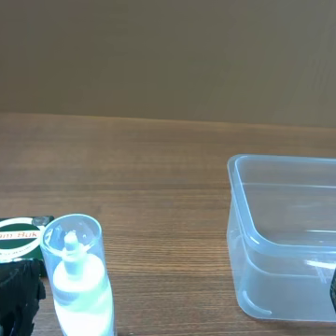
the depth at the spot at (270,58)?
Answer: Depth: 548mm.
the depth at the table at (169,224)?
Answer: Depth: 359mm.
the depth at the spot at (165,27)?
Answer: Depth: 523mm.
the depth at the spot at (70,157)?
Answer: Depth: 481mm.
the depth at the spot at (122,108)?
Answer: Depth: 608mm.
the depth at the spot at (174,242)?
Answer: Depth: 335mm.
